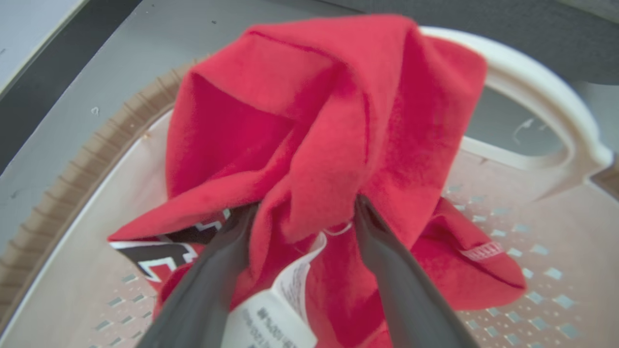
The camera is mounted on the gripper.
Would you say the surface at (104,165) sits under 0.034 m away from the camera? Nope.
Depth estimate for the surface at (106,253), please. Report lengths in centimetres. 9.2
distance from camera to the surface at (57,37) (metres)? 0.248
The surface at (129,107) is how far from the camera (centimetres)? 8.3
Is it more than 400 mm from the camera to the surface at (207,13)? Nope.
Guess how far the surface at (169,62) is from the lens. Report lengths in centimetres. 28.4
